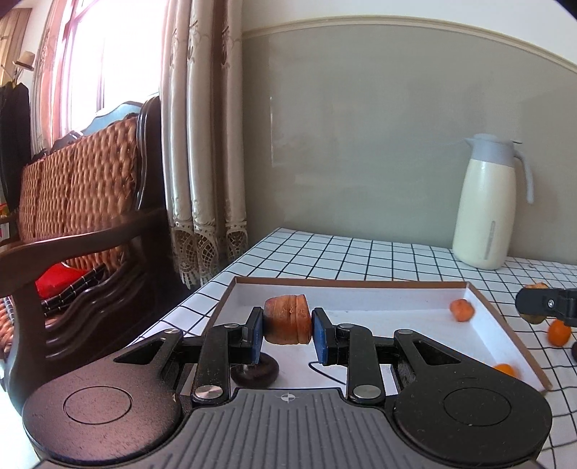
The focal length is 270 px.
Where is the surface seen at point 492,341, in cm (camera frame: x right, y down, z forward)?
(24.5, 11.0, 24.0)

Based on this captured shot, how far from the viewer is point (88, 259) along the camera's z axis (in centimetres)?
72.5

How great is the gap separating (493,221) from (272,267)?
1.435 ft

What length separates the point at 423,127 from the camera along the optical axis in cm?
50.5

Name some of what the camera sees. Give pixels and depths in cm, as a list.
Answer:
- ridged brownish-orange fruit (287, 319): 13.3 cm
- tray (505, 325): 22.8 cm
- dark round fruit (255, 372): 22.1 cm

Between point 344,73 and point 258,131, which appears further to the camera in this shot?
point 258,131

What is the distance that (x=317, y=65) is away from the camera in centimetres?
53.7

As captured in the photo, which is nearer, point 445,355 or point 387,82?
point 445,355

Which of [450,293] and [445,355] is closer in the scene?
[445,355]

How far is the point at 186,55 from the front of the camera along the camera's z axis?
1.603ft

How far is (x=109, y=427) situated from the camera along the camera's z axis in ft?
0.130

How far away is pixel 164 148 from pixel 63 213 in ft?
2.162

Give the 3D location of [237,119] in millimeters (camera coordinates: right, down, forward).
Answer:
(-121, -307, 581)

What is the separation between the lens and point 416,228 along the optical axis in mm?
585

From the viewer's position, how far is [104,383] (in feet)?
0.177

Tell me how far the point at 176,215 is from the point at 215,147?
0.190 metres

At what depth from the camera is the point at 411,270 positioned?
459 millimetres

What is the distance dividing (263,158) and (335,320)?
478 mm
